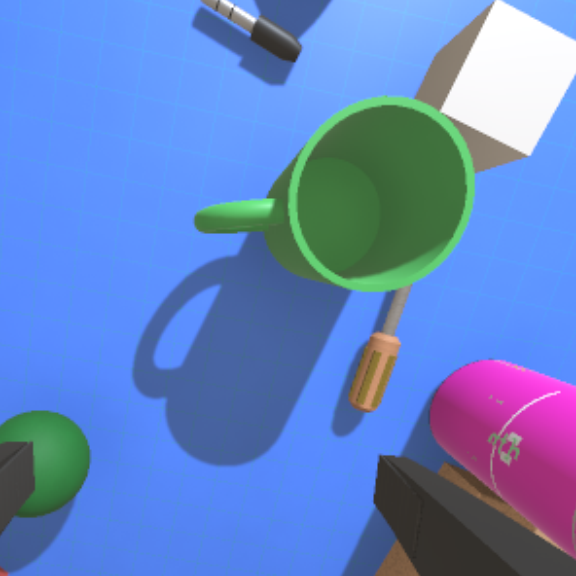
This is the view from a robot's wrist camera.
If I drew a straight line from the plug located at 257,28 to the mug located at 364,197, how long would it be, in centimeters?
About 9.9 centimeters
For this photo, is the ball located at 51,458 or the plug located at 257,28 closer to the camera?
The ball
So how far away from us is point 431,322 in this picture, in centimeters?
About 25.6 centimeters
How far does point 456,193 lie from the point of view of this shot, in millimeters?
About 172 millimeters
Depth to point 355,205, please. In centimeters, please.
About 23.7 centimeters
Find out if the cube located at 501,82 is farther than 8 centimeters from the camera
Yes
